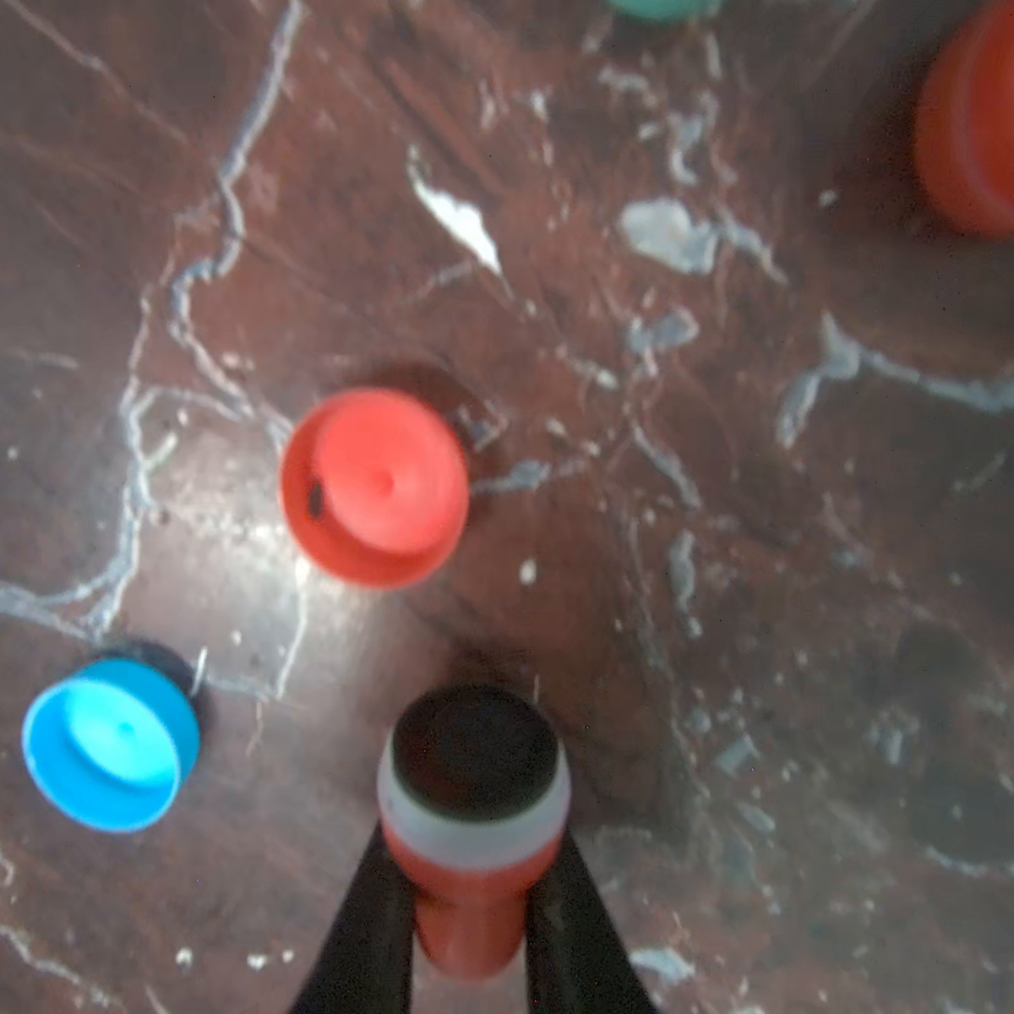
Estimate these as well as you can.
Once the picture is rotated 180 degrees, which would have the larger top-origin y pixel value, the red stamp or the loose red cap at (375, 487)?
The loose red cap.
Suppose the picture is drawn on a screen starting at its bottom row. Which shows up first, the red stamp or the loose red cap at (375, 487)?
The red stamp.
